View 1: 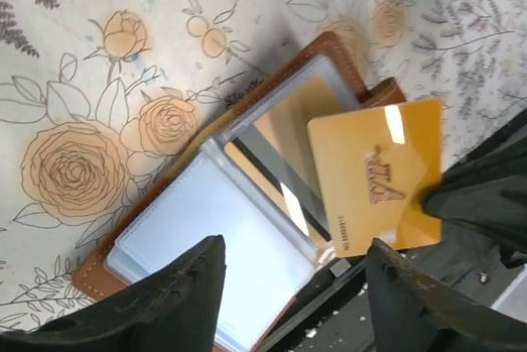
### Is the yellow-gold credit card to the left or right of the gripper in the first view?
Right.

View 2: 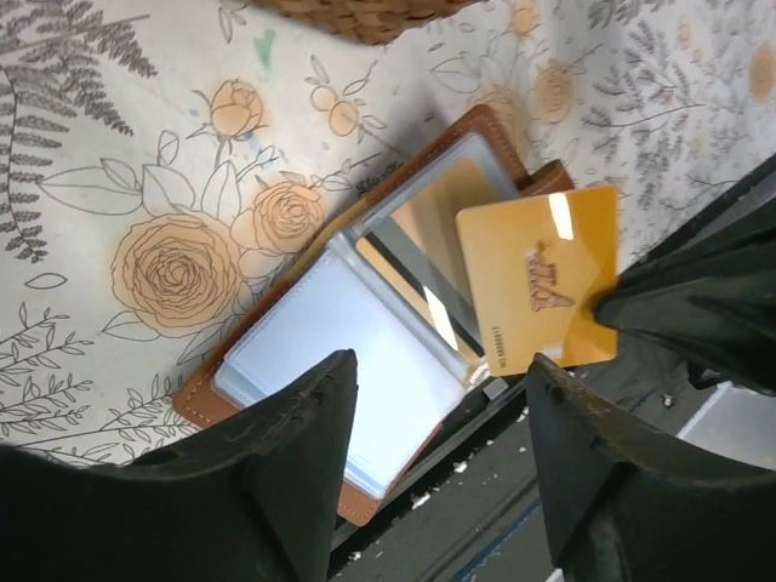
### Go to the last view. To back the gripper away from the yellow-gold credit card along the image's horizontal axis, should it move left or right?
Left.

